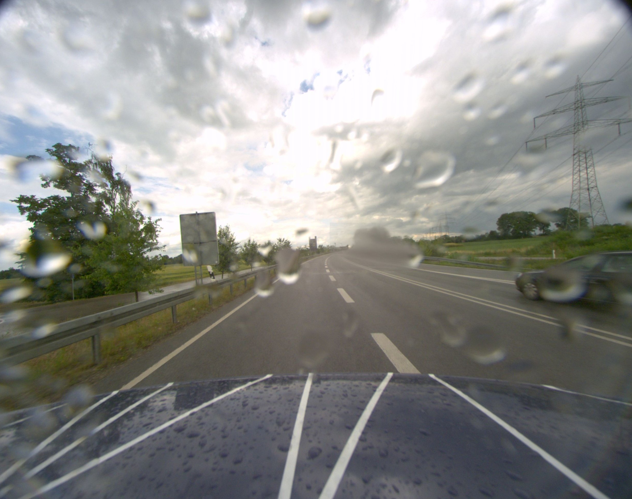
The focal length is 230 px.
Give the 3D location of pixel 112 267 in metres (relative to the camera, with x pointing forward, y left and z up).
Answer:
(10.49, 9.25, -0.82)

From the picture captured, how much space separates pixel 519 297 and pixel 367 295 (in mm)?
5134

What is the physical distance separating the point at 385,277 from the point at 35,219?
38.0 metres

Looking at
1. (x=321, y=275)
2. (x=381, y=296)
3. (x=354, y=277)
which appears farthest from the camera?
(x=321, y=275)

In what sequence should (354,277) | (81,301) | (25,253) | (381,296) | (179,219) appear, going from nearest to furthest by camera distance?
(381,296) < (179,219) < (354,277) < (81,301) < (25,253)

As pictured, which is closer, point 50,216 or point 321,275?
point 321,275

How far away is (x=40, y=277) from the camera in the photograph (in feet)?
77.7

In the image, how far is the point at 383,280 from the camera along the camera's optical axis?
13.6 metres

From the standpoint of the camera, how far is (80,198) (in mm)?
27129

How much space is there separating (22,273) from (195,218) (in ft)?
93.1

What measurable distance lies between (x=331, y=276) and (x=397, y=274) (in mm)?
4695

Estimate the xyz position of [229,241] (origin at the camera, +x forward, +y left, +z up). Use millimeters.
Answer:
(21204, 7835, 736)

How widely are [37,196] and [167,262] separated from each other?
27.3 m

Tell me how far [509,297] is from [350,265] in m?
19.4

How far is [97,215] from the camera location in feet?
95.0

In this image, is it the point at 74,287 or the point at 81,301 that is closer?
the point at 81,301

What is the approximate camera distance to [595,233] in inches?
1434

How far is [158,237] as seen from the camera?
12.6m

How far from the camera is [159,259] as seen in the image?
41.0 ft

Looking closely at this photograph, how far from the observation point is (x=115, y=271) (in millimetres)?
10614

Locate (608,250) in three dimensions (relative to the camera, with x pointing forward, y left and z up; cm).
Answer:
(1746, -2137, -10)

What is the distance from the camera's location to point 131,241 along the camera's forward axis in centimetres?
1103

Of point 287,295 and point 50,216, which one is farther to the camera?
point 50,216
